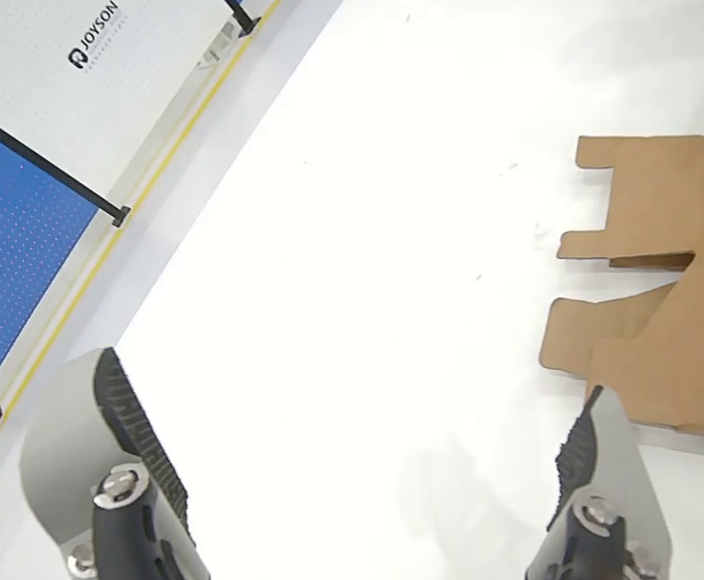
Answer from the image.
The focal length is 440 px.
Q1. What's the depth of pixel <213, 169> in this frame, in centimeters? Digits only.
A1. 239.9

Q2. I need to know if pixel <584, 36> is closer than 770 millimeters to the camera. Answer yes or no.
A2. Yes

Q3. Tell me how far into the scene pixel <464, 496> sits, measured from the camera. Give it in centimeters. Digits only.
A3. 20.7

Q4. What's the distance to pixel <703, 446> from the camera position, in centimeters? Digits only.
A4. 16.5

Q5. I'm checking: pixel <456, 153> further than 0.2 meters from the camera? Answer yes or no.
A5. Yes

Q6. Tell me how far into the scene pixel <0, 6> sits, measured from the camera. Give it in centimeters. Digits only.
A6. 224.7

